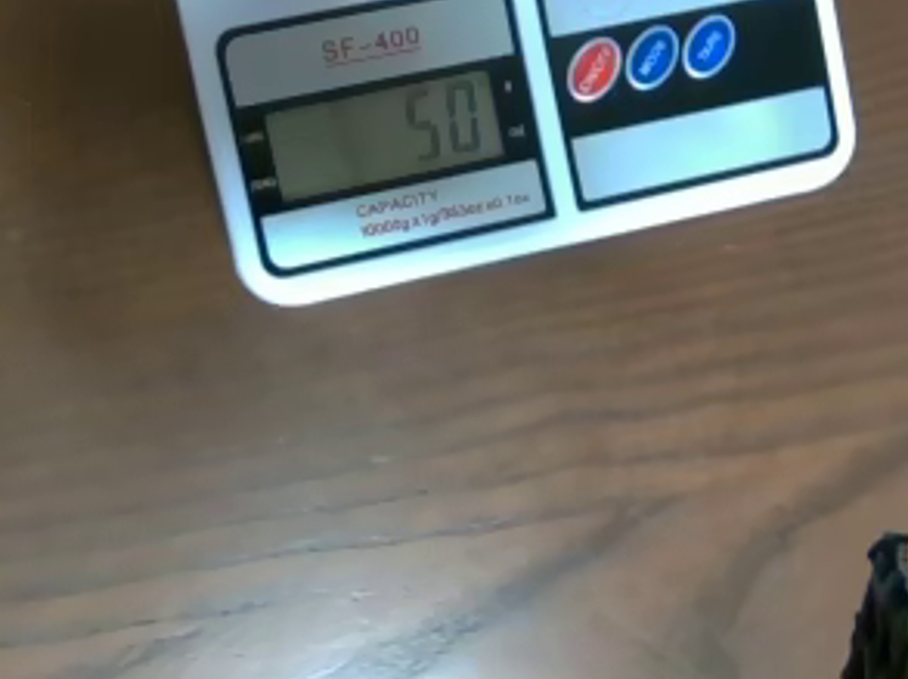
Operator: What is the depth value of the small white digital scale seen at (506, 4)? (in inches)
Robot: That's 8.9 inches.
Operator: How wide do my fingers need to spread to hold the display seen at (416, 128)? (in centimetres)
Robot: I'd put it at 1.9 centimetres.
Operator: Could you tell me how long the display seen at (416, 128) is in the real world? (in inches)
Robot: around 2.0 inches
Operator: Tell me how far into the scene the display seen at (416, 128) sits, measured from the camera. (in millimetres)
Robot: 225 millimetres from the camera.
